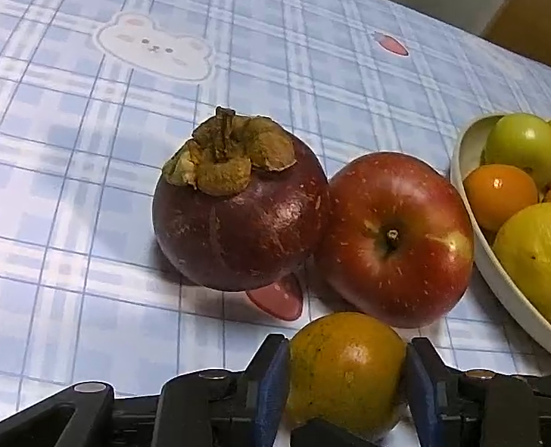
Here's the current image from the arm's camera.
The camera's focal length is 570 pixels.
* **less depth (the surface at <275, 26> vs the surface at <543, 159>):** surface at <543, 159>
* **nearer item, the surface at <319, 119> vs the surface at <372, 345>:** surface at <372, 345>
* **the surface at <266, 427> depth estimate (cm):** 10.8
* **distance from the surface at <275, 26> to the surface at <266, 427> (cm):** 28.4
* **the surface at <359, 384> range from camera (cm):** 14.5
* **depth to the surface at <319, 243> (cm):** 18.9
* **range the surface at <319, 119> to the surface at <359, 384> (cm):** 17.8
